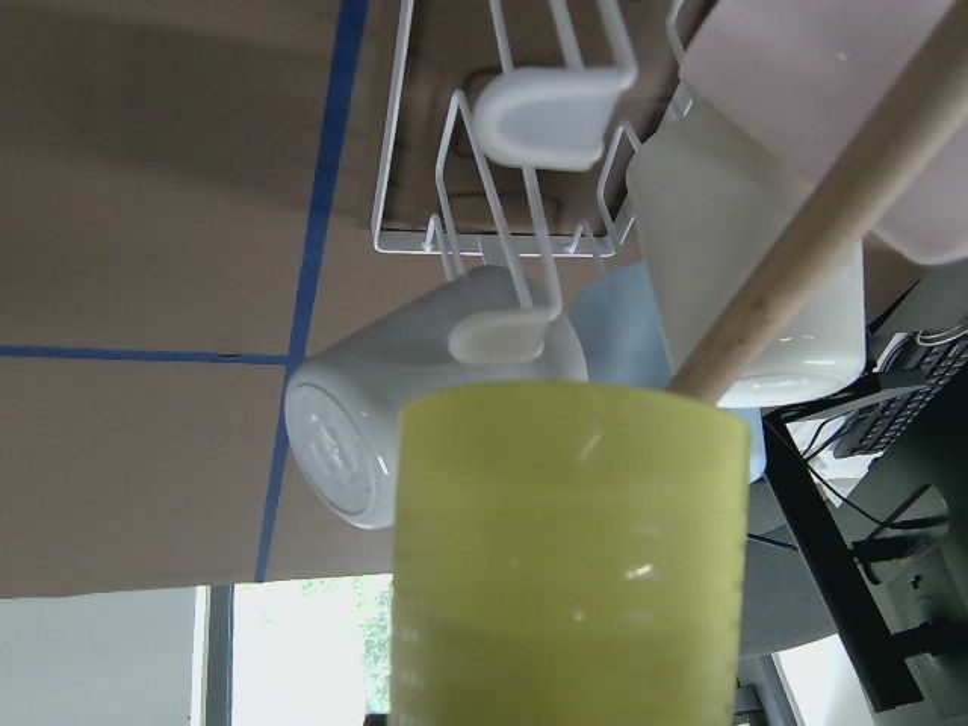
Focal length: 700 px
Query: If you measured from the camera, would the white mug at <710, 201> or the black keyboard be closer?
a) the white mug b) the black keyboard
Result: a) the white mug
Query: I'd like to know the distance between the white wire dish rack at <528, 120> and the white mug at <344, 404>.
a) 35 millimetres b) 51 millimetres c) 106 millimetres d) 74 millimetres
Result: c) 106 millimetres
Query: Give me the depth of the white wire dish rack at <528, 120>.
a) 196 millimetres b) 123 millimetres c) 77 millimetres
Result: b) 123 millimetres
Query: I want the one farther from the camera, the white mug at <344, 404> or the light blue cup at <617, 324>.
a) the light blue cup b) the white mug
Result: a) the light blue cup
